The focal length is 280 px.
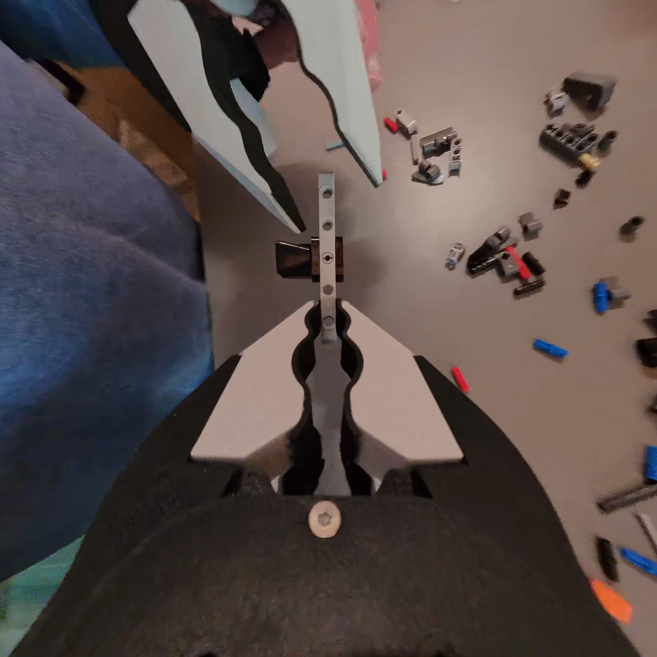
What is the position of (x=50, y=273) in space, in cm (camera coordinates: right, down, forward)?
(-14.2, -2.8, 14.1)

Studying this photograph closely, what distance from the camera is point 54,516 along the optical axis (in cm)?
16.8

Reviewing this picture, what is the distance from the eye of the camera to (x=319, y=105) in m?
0.264

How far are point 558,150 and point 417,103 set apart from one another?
0.374 feet

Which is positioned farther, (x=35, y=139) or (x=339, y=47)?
(x=35, y=139)

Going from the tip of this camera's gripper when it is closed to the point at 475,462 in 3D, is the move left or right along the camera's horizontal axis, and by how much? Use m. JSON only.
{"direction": "right", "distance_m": 0.033}

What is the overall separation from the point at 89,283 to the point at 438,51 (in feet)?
1.044

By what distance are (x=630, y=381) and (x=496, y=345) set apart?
0.065 m

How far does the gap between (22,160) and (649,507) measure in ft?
1.183

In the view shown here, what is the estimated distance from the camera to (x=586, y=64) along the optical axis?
19.1 centimetres

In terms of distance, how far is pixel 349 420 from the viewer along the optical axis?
0.239ft

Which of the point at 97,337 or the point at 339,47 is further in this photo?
the point at 97,337

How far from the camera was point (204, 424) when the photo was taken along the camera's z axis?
71 millimetres

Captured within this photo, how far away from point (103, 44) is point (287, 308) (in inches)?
10.06

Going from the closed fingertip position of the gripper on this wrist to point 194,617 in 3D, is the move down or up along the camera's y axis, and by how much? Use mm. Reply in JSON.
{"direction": "down", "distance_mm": 56}

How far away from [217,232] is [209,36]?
0.575 ft

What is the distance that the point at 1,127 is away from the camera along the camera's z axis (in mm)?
139

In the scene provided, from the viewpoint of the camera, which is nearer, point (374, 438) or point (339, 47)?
point (374, 438)

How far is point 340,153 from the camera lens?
0.801 ft

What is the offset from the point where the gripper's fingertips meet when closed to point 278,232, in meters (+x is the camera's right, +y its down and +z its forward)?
(-0.046, -0.071, 0.096)

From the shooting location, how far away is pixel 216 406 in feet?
0.247

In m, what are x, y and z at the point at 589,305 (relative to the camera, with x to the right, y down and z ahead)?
(0.153, -0.014, 0.161)

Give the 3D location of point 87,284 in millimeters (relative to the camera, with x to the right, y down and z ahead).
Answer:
(-137, -25, 156)

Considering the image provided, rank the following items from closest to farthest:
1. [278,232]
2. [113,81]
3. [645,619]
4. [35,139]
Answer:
[645,619] → [35,139] → [278,232] → [113,81]

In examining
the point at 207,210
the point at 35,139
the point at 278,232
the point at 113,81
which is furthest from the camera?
the point at 113,81

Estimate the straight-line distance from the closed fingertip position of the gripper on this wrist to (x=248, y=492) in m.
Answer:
0.109

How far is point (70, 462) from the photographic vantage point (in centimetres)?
16.0
